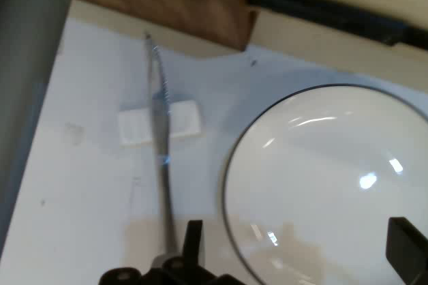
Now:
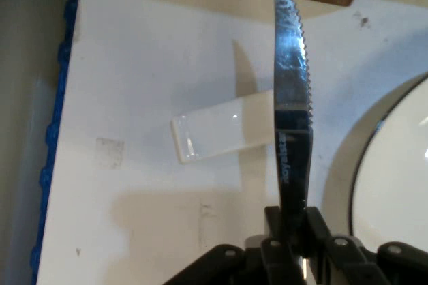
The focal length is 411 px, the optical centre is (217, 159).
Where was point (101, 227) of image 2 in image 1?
[61, 186]
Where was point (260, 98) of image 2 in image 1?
[177, 106]
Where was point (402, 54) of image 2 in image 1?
[276, 87]
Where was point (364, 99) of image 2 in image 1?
[249, 114]
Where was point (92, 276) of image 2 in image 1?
[51, 220]
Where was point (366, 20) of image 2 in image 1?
[255, 61]
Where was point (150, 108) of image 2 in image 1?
[105, 106]
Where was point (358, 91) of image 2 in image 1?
[245, 108]
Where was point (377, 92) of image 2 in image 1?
[258, 110]
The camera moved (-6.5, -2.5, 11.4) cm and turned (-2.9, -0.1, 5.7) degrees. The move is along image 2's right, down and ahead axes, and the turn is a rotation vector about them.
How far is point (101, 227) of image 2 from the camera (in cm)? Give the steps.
Same point in image 1: (61, 186)
Lens distortion: small
Without the rotation = (61, 186) rotated by (2.9, 0.1, -5.7) degrees = (65, 180)
Shift in y = 180 - 227 = -47 px
Pixels from centre = 180 - 159 = 21 px
Depth = (focal length * move down - pixels from centre * move ahead) / shift = (411 * (-2.5) - 21 * 11.4) / (-47) = (-1027.5 - 239.4) / (-47) = -1266.9 / (-47) = 27.0 cm
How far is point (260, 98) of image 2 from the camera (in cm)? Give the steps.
Same point in image 1: (177, 106)
Lens distortion: small
Without the rotation = (177, 106) rotated by (2.9, 0.1, -5.7) degrees = (171, 89)
Shift in x = 171 - 260 = -89 px
Pixels from centre = 171 - 217 = -46 px
Depth = (focal length * move right - pixels from centre * move ahead) / shift = (411 * (-6.5) - (-46) * 11.4) / (-89) = (-2671.5 - (-524.4)) / (-89) = -2147.1 / (-89) = 24.1 cm
